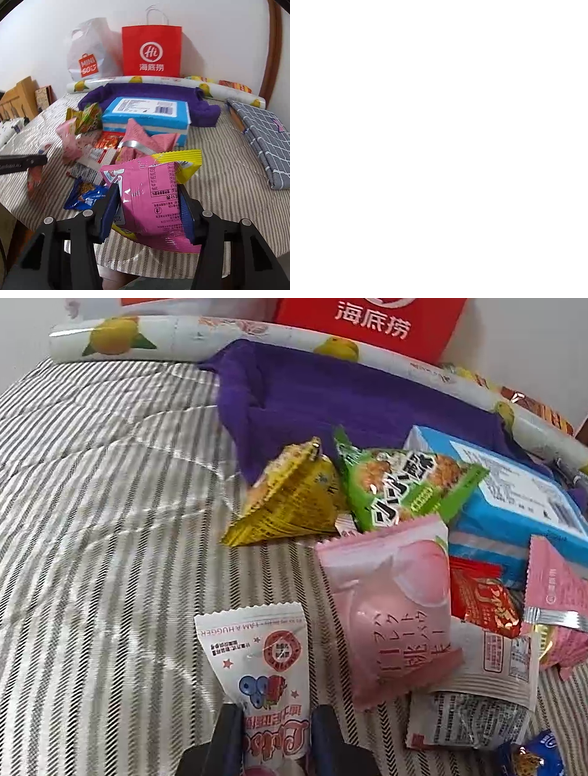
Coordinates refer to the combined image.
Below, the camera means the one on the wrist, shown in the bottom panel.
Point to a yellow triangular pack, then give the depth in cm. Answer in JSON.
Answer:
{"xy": [289, 494], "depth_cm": 18.2}

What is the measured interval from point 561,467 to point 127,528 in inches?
20.87

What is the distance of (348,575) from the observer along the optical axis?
0.137 metres

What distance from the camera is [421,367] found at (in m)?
0.424

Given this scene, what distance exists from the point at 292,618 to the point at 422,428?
178 mm

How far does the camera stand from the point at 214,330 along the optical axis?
36.8 cm

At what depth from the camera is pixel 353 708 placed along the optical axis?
0.476 ft

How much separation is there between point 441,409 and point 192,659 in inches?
16.73

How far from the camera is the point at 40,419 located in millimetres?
263

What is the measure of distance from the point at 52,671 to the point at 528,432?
0.615m

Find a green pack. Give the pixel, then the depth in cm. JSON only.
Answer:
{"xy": [406, 482], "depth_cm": 17.6}

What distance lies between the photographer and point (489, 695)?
0.139 m

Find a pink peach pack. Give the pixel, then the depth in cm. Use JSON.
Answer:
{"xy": [387, 611], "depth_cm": 13.4}

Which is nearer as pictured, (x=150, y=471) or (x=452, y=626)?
(x=452, y=626)

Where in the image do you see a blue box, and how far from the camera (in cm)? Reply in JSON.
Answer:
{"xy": [517, 500], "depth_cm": 20.6}

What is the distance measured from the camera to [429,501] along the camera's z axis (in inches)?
6.57

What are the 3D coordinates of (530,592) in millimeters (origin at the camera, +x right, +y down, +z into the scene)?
(135, 24, 185)

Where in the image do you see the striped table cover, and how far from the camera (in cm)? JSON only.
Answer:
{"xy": [35, 562], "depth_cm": 16.0}

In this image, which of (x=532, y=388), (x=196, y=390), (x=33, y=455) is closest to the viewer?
(x=33, y=455)

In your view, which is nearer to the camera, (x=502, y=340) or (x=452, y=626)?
(x=452, y=626)

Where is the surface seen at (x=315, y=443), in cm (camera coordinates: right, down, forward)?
(1.0, -4.3, 17.1)

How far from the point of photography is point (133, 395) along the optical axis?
1.033ft
